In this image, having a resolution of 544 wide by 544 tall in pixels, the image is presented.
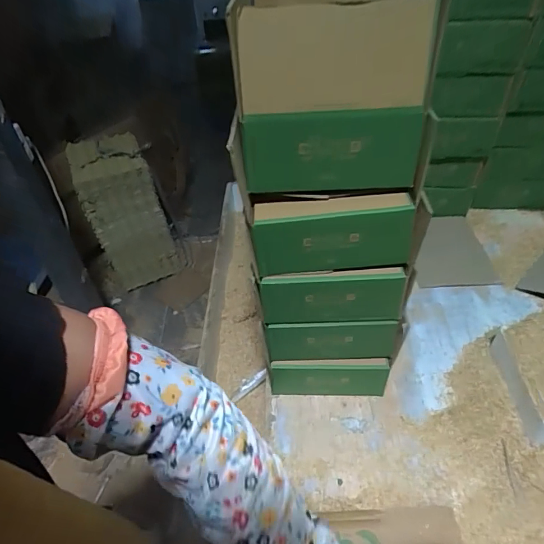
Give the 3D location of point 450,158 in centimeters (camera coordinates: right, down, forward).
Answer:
(38.9, -24.8, 87.1)

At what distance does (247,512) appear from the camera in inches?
10.82

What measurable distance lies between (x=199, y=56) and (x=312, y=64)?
1770 mm

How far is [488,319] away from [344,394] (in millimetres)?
329

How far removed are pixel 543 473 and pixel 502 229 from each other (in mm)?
568

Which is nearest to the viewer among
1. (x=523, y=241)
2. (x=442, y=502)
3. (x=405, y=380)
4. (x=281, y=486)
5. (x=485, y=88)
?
(x=281, y=486)

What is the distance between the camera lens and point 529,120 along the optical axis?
0.82m

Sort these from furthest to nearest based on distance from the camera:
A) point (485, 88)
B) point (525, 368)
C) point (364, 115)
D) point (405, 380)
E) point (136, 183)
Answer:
1. point (136, 183)
2. point (485, 88)
3. point (405, 380)
4. point (525, 368)
5. point (364, 115)

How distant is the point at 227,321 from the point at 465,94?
2.247 feet

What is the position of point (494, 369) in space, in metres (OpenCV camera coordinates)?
(0.371, 0.162, 0.666)

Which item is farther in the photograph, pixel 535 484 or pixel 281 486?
pixel 535 484

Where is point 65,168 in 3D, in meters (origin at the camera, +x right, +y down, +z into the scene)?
(-0.784, -0.392, 1.513)

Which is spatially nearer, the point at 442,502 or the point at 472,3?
the point at 442,502

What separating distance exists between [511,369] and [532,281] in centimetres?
24.9

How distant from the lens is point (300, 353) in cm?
60.7

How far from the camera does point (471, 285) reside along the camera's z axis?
82.1 cm

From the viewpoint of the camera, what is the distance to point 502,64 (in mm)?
768

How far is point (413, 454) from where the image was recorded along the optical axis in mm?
597

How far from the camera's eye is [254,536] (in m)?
0.28

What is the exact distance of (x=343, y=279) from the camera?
0.50 m

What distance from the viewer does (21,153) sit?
3.237 ft

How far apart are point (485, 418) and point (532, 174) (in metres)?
0.59

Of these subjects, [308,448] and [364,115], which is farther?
[308,448]
